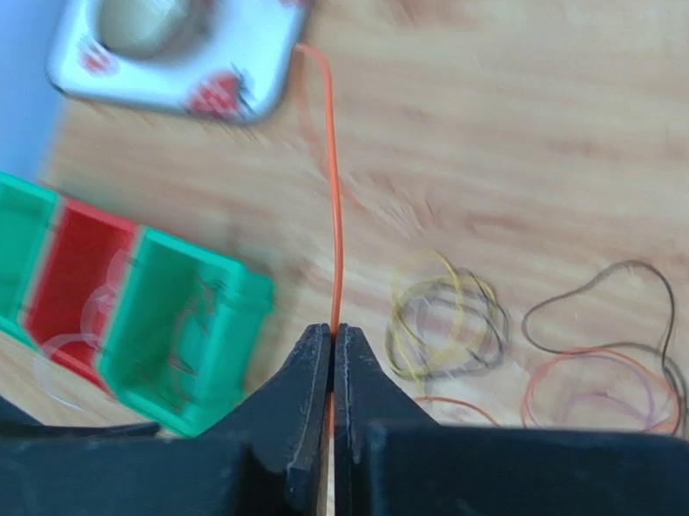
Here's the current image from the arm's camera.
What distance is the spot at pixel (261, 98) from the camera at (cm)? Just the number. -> 59
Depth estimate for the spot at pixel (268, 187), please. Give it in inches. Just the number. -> 23
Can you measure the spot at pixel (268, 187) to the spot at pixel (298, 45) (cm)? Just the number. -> 15
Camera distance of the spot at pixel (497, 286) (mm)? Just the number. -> 466
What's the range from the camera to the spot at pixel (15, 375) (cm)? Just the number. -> 67
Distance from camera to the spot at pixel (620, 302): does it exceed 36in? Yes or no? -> No.
